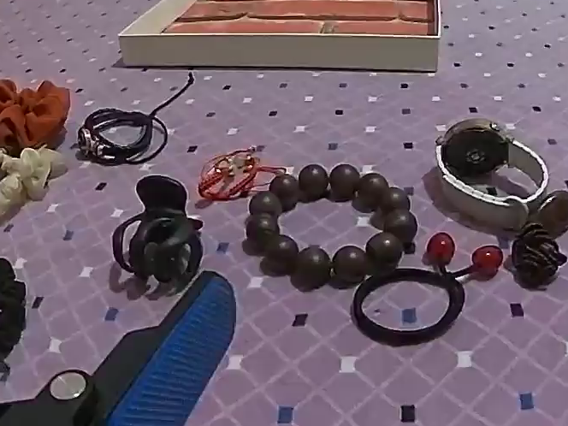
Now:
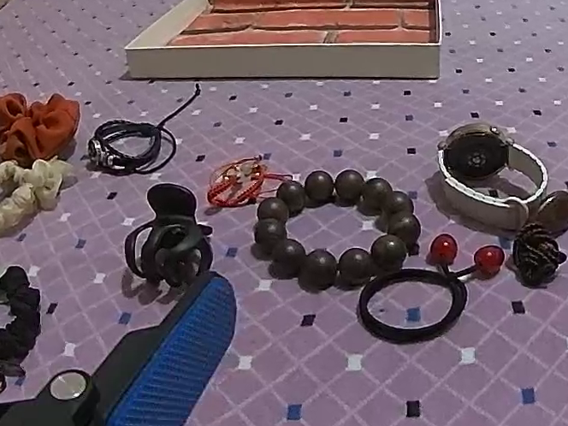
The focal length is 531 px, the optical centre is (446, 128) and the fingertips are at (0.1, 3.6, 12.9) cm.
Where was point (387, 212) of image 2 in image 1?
[384, 208]
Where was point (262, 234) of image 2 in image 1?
[254, 230]
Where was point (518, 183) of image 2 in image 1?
[518, 181]
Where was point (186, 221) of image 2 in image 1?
[176, 214]
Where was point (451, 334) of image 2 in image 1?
[448, 336]
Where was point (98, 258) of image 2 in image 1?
[87, 252]
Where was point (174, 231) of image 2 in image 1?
[163, 224]
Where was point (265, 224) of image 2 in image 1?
[258, 219]
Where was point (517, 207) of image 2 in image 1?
[517, 206]
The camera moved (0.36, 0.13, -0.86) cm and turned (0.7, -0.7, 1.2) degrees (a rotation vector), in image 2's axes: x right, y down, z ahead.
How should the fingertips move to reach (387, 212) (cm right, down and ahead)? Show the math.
In image 1: (384, 208)
Lens distortion: small
Without the rotation = (384, 208) rotated by (-0.7, 0.7, -1.2) degrees = (392, 216)
Parallax in x = 392 − 387 = 5 px, too small to triangulate
Depth by eye ≈ 31.1 cm
Right of the camera = (x − centre x) × depth / focal length = (387 − 446) × 31.1 / 531 = -3.5 cm
Down from the camera = (y − centre y) × depth / focal length = (212 − 128) × 31.1 / 531 = 4.9 cm
From the fingertips = (right, down, depth) − fingertips = (-3.5, 4.9, 31.1) − (0.1, 3.6, 12.9) = (-3.6, 1.3, 18.2) cm
Would closing now pinch that exact spot? no
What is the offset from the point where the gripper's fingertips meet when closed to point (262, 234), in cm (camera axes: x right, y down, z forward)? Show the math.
In image 1: (254, 230)
Lens distortion: too large to triangulate
Depth by eye ≈ 28.6 cm
Right of the camera ≈ -10.5 cm
Down from the camera ≈ 6.1 cm
From the fingertips = (right, down, depth) − fingertips = (-10.5, 6.1, 28.6) − (0.1, 3.6, 12.9) = (-10.6, 2.5, 15.7) cm
Would closing now pinch that exact spot? no
